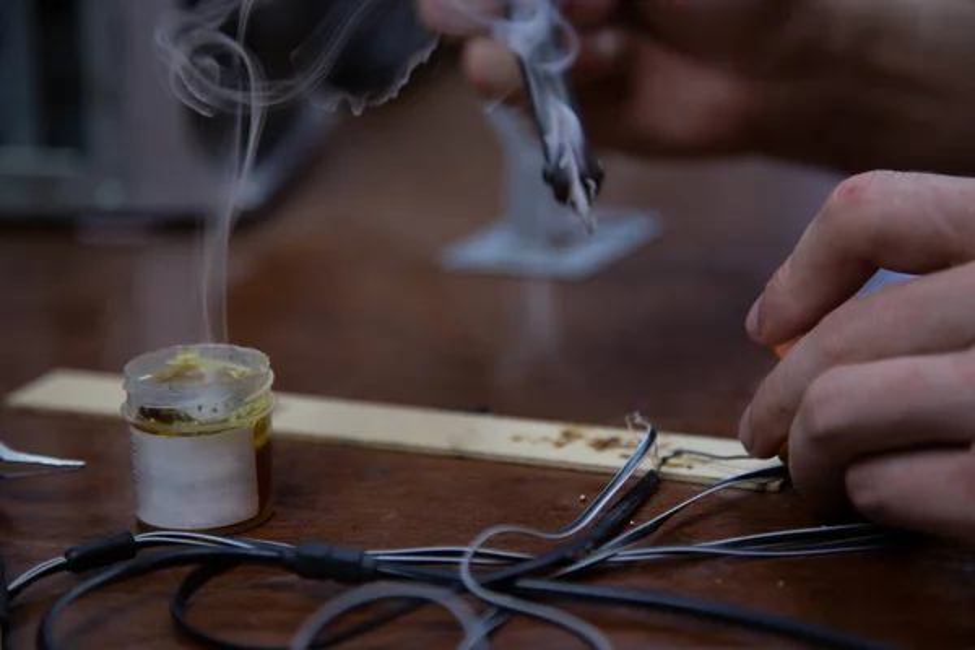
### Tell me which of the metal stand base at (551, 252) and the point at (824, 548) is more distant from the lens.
metal stand base at (551, 252)

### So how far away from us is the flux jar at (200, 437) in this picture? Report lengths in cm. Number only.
34.8

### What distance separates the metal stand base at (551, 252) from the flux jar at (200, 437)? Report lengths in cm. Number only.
27.7

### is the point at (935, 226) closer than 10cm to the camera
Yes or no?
No

